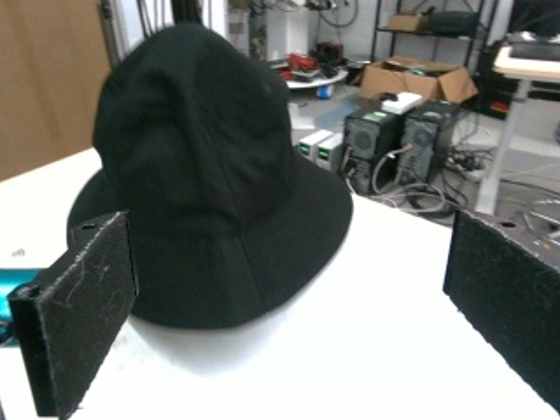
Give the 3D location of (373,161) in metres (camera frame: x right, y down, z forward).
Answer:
(0.406, -0.211, 1.703)

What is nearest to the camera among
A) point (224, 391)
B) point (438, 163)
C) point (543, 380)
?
point (543, 380)

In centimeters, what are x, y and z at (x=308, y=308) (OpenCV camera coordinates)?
(2.8, 9.8, 38.2)

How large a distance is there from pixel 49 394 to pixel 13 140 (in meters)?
2.15

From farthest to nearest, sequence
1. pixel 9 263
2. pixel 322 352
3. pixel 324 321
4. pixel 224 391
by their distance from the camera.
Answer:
pixel 9 263 > pixel 324 321 > pixel 322 352 > pixel 224 391

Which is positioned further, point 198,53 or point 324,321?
point 324,321

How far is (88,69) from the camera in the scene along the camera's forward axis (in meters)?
1.86

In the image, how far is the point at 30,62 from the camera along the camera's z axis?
166.8cm

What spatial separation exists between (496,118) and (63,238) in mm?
2823

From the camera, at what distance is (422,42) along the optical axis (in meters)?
3.04

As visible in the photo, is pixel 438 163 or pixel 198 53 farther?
pixel 438 163

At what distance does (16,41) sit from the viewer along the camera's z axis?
1598mm

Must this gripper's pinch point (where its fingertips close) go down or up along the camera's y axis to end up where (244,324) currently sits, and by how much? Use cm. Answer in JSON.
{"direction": "down", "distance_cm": 7.4}

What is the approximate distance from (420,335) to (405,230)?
0.16 metres

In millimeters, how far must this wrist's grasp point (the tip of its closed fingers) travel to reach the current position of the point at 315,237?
207

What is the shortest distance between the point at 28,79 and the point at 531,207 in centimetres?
232.3

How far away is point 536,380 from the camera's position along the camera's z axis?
0.07 meters

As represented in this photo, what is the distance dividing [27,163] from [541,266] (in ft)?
7.33

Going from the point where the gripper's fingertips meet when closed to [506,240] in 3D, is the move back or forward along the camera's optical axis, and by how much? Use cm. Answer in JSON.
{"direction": "back", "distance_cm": 3.2}

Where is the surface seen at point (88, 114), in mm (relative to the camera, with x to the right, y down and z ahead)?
(-1027, -512, 1957)

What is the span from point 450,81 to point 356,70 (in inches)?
36.89

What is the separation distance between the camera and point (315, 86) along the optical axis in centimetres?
299.7

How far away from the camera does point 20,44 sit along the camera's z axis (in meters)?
1.61

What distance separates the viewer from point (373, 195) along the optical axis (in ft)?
5.91

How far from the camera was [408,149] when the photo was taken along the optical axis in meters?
1.76

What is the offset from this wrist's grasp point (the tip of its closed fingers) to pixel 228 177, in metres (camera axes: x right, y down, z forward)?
(-0.036, -0.029, 0.149)

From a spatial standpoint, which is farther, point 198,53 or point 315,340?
point 315,340
